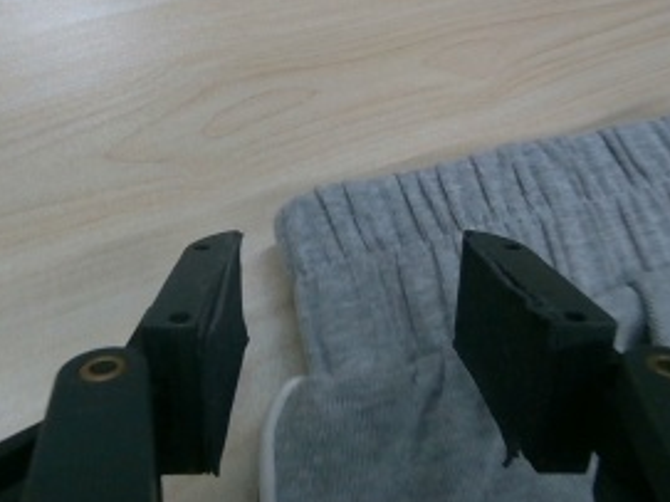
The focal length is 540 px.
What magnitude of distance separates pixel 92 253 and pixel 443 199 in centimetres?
9.1

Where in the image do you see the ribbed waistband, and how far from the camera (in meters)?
(527, 191), 0.152 meters

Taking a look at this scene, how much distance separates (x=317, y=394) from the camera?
103 mm

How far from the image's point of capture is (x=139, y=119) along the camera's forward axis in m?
0.15

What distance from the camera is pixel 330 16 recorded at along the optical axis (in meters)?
0.18

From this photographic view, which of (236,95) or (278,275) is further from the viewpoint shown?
(236,95)

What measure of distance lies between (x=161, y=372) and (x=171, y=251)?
0.07m

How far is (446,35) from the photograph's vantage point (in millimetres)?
183

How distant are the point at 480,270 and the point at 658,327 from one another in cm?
6.8

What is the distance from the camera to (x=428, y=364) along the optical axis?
0.11 meters

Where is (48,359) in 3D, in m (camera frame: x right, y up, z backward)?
(-0.065, -0.025, -0.120)

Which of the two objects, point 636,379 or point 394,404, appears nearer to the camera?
point 636,379

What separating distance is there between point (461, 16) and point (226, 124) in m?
0.10

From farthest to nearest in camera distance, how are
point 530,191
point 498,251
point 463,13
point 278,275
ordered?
point 463,13, point 530,191, point 278,275, point 498,251

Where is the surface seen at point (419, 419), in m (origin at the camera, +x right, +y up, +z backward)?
(0.016, -0.032, -0.104)

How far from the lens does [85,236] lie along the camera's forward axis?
0.13m

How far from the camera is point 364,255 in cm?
12.5

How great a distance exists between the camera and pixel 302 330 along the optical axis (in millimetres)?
115
